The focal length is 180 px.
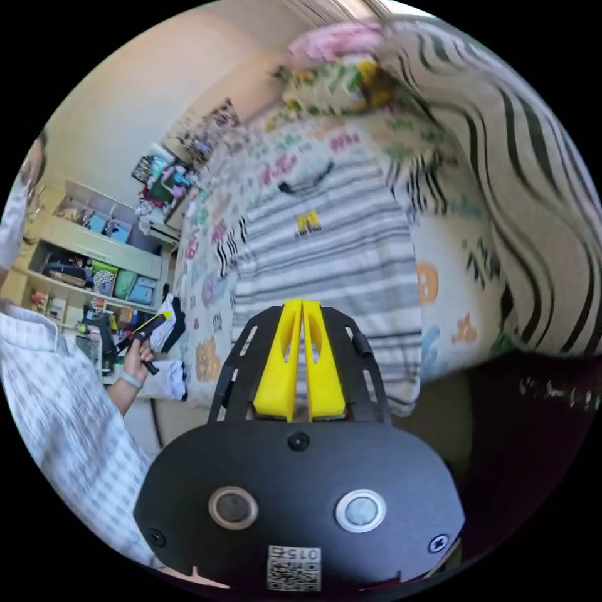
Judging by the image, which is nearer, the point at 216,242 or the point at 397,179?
the point at 397,179

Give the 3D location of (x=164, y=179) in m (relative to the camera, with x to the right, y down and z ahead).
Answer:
(-1.362, -1.257, 1.159)

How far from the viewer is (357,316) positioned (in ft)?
1.133

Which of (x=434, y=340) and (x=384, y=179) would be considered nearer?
(x=434, y=340)

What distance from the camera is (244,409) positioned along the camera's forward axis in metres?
0.058

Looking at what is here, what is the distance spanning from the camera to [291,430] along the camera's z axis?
47mm

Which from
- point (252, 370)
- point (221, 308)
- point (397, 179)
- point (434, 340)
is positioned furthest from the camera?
point (221, 308)

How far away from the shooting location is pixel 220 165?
103.6 cm

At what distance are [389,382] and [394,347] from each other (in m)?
0.069

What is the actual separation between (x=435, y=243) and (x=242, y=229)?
2.020ft

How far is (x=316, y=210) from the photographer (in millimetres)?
451

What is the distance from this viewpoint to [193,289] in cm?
72.7

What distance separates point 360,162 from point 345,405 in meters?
0.609

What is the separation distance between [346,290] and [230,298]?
1.245 feet

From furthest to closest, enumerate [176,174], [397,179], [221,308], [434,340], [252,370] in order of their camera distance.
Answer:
[176,174] > [221,308] > [397,179] > [434,340] > [252,370]

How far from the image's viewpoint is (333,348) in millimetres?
82

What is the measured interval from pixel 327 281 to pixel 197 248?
76.8 cm

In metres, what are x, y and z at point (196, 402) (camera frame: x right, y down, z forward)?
(-0.420, 0.389, 0.572)

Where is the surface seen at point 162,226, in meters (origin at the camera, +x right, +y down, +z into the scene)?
(-1.668, -0.942, 1.598)

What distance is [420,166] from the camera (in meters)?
0.324

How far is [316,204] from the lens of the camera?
45.7cm

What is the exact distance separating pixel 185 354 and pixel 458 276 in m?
0.954

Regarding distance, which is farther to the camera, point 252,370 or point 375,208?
point 375,208
